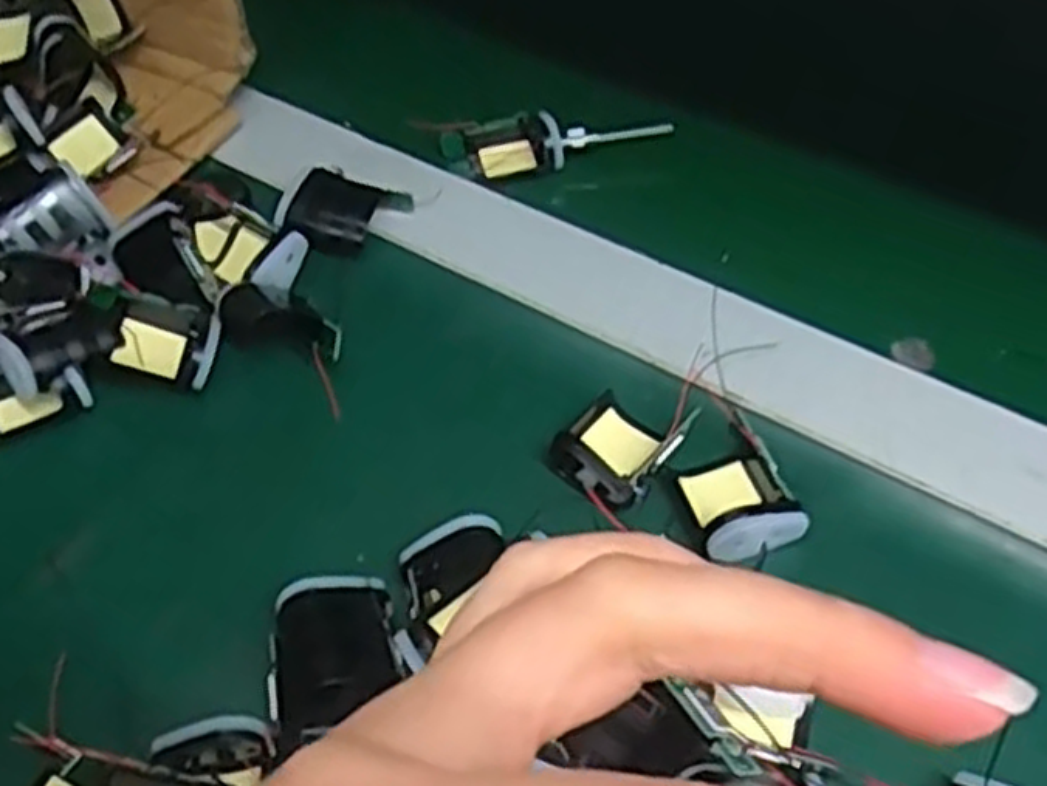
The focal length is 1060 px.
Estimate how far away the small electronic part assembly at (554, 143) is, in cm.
50.7
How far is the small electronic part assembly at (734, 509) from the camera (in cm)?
37.2
